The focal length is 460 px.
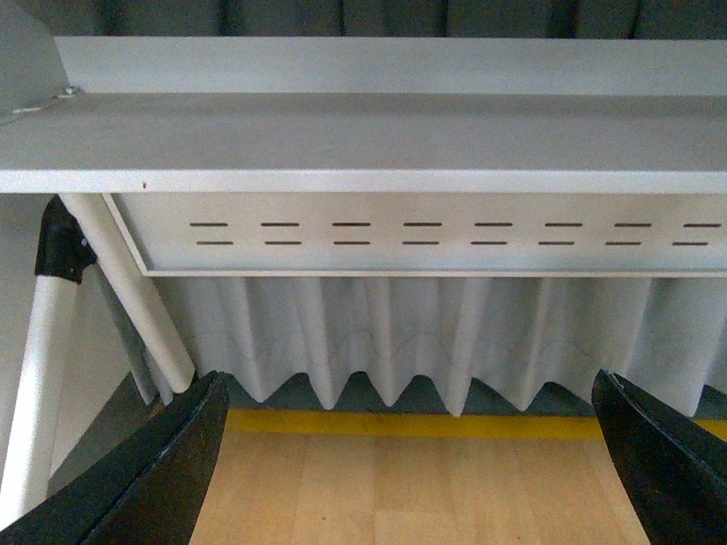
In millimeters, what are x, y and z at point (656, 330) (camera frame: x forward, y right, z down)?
(681, 444, 79)

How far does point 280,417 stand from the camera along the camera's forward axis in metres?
0.832

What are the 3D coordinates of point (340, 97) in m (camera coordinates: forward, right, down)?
(0.513, -0.026, -0.207)

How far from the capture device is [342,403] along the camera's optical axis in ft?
2.731

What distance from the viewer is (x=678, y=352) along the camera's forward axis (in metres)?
0.672

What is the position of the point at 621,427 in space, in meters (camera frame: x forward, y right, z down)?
(0.088, 0.051, 0.029)

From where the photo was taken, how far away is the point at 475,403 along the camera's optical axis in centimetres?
82.7

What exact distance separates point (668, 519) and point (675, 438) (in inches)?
0.59

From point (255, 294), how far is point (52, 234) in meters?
0.277

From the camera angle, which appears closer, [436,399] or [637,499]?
[637,499]

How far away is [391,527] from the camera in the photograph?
646 mm

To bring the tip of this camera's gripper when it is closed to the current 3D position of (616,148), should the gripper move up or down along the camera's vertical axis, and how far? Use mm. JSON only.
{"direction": "up", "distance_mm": 144}

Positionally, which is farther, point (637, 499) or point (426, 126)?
point (426, 126)

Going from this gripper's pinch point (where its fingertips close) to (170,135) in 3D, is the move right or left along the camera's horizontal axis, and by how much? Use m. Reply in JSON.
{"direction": "left", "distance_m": 0.195}

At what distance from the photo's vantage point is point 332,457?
0.752 meters

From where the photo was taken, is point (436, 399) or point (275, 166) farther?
point (436, 399)

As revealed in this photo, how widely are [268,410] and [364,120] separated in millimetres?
589

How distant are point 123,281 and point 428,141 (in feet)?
1.270

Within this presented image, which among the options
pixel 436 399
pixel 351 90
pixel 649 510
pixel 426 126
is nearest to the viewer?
pixel 649 510

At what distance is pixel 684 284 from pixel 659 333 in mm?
96

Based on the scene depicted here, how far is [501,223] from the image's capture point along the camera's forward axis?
52.5 cm

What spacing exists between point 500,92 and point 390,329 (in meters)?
0.359

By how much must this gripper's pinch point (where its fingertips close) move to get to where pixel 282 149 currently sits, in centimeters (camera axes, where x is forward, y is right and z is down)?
(30.8, -8.2, -13.9)

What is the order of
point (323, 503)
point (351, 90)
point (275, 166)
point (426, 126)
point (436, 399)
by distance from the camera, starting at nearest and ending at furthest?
point (275, 166) < point (426, 126) < point (351, 90) < point (323, 503) < point (436, 399)

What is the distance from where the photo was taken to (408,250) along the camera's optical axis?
1.873 feet

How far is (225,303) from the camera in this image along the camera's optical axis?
68.1 cm

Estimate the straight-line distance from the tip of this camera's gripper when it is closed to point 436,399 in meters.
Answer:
0.754
